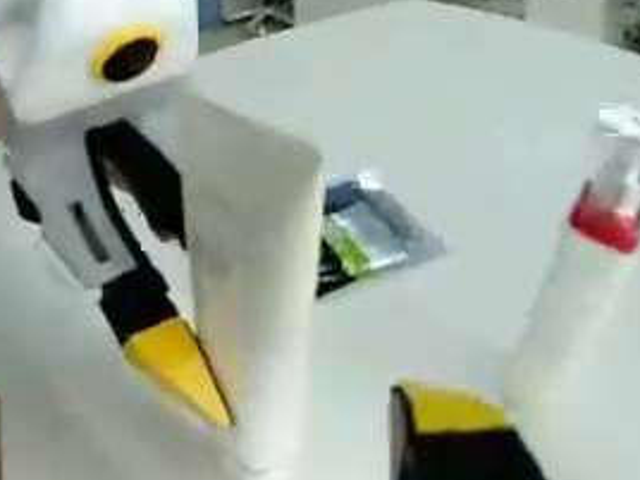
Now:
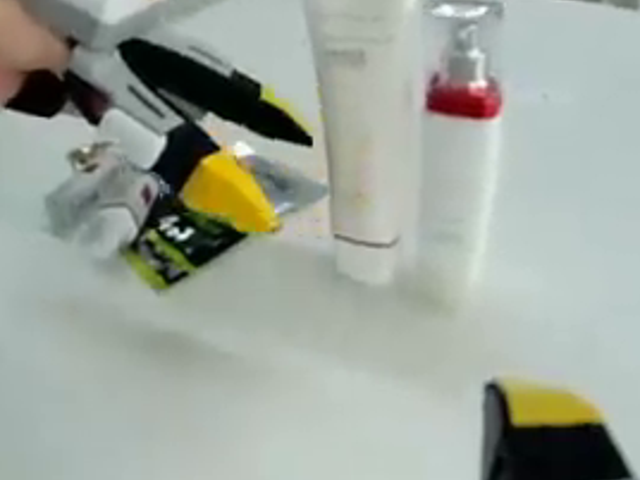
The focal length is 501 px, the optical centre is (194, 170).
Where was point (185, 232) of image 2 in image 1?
hidden
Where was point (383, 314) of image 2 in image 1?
hidden
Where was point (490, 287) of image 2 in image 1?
[571, 402]
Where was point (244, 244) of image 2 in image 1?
[350, 290]
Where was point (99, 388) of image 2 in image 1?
[169, 404]
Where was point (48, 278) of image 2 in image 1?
hidden
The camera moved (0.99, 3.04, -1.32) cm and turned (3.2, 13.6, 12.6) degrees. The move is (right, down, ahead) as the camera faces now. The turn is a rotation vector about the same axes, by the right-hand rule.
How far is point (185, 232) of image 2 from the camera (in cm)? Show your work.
In image 1: hidden, so can't triangulate
Estimated depth ≈ 36.7 cm
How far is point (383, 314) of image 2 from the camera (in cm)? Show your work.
In image 1: hidden, so can't triangulate
Estimated depth ≈ 26.4 cm
